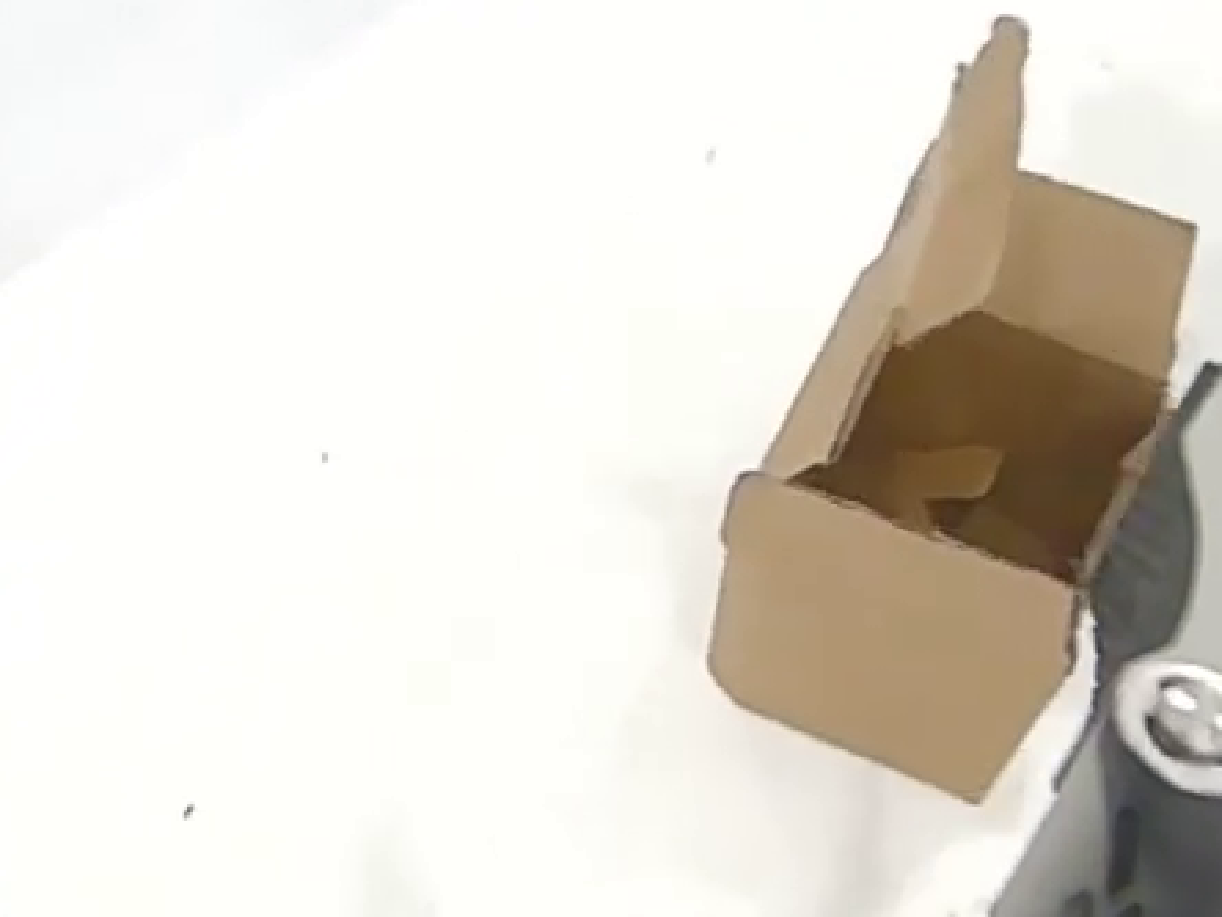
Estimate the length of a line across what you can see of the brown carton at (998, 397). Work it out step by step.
Physical size ≈ 15.4 cm
Edge pixels: (815, 734), (1106, 199)
Size in pixels = √((1106 - 815)² + (734 - 199)²) = 609 px
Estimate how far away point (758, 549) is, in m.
0.29
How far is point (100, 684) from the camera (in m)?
0.36
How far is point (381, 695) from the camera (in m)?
0.36
